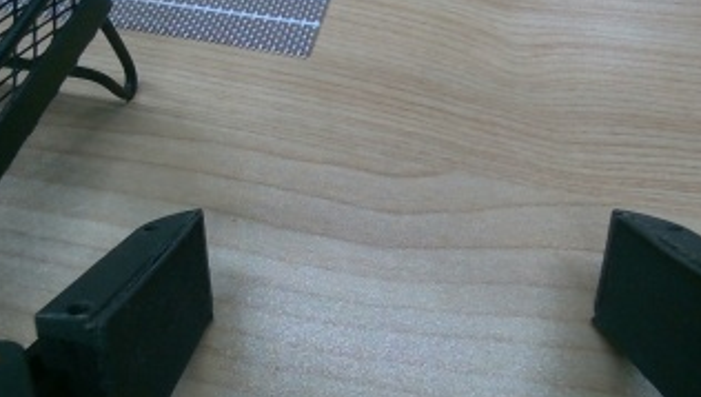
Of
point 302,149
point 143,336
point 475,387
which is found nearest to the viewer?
point 143,336

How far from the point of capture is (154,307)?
6.8 centimetres

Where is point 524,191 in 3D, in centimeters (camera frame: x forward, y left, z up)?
(11.5, -4.2, 0.2)

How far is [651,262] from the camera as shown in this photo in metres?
0.07

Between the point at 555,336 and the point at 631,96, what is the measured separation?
72 millimetres

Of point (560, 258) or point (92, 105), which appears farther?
point (92, 105)

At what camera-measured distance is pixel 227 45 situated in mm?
140

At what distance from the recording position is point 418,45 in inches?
5.44

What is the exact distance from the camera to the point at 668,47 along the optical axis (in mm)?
137

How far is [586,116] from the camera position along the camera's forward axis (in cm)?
12.5

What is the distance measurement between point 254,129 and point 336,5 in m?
0.05

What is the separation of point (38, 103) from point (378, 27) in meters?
0.09

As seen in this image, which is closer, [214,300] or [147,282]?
[147,282]

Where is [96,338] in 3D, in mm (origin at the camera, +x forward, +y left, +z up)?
(56, 30, -16)

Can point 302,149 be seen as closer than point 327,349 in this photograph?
No

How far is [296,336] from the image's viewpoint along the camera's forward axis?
0.10 metres

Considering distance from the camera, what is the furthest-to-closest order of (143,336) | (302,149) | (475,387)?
(302,149) → (475,387) → (143,336)

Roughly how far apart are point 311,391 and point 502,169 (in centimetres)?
6.8

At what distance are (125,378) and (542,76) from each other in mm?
122

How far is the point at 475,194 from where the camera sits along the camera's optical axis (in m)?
0.12

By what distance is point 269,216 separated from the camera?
4.46 inches

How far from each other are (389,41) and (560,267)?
3.07 inches

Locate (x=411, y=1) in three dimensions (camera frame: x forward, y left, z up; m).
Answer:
(0.147, -0.019, 0.060)
